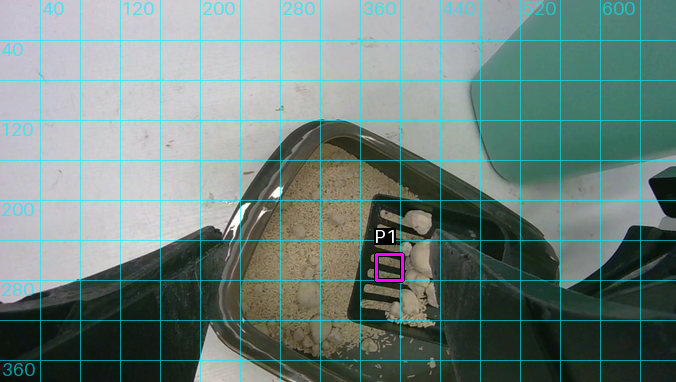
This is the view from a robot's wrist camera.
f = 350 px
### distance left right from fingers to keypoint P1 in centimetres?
4.5 to the right

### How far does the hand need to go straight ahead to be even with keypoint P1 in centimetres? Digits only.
4.1

